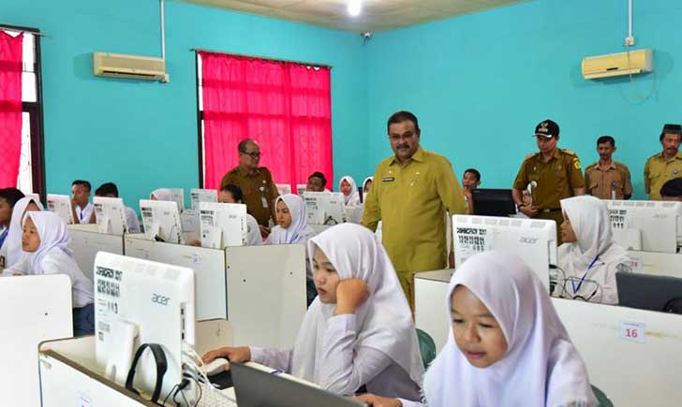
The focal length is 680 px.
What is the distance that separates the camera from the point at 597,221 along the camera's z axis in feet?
9.39

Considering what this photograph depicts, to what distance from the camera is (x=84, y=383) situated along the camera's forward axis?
1.53 m

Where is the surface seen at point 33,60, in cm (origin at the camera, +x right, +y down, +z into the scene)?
(-302, -141, 668)

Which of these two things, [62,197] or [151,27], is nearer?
[62,197]

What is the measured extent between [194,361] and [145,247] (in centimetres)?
315

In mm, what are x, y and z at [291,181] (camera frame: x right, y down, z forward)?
(-622, -273, 8617)

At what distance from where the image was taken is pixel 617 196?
655cm

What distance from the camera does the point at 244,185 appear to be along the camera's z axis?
563cm

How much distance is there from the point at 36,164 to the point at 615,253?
5713mm

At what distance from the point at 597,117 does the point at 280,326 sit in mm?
4659

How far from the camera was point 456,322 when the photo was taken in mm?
1418

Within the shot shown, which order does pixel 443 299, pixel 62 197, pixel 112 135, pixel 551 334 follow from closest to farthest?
1. pixel 551 334
2. pixel 443 299
3. pixel 62 197
4. pixel 112 135

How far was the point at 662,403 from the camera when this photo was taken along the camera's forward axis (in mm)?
2143

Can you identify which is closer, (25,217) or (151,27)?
(25,217)

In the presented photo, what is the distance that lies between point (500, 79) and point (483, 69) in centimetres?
27

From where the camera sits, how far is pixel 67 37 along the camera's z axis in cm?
685

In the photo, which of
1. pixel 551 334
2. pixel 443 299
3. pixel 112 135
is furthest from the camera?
pixel 112 135

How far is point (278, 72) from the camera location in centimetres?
853

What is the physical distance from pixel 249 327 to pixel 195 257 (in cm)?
52

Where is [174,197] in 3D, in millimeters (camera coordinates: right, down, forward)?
(-1748, -59, 7160)

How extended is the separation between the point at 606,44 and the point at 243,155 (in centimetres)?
404

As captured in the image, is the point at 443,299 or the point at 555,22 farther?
the point at 555,22

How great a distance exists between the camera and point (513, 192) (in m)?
5.13
